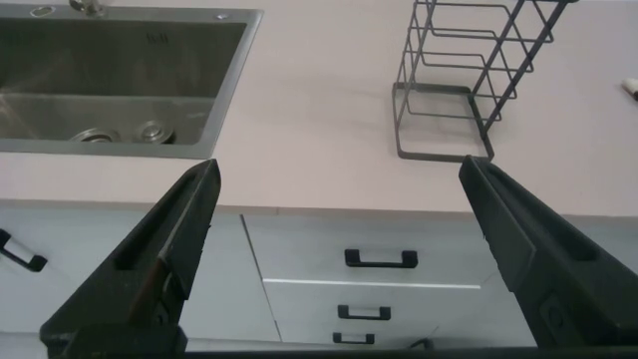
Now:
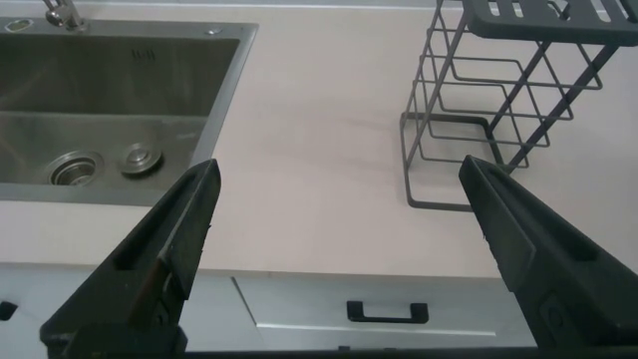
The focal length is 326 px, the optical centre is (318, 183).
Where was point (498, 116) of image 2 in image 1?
[478, 82]
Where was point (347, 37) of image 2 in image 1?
[344, 21]
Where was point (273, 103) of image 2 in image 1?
[278, 75]
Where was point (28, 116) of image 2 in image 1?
[48, 98]
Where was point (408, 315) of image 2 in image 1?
[399, 260]
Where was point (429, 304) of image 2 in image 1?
[418, 252]
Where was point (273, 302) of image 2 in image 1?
[279, 248]
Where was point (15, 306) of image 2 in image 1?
[45, 260]
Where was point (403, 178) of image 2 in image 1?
[394, 135]
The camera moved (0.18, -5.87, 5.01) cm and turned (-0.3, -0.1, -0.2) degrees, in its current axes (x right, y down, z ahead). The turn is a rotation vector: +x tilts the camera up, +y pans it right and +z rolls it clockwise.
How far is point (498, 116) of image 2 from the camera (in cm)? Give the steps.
Same point in image 1: (478, 82)
Lens distortion: small
With the camera's turn undone = (478, 82) rotated by (0.3, 0.1, 0.2) degrees = (479, 81)
Shift in y = 81 − 116 = -35 px
Pixels from centre = 81 − 183 = -102 px
Depth = (focal length × move down − pixels from centre × move ahead) / shift = (326 × (-5.87) − (-102) × 5.01) / (-35) = (-1913.62 − (-511.02)) / (-35) = -1402.6 / (-35) = 40.1 cm
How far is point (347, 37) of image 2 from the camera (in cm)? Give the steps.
Same point in image 1: (344, 21)
Lens distortion: small
With the camera's turn undone = (344, 21) rotated by (0.3, 0.1, 0.2) degrees = (345, 19)
Shift in y = 19 − 37 = -18 px
Pixels from centre = 19 − 183 = -164 px
Depth = (focal length × move down − pixels from centre × move ahead) / shift = (326 × (-5.87) − (-164) × 5.01) / (-18) = (-1913.62 − (-821.64)) / (-18) = -1091.98 / (-18) = 60.7 cm
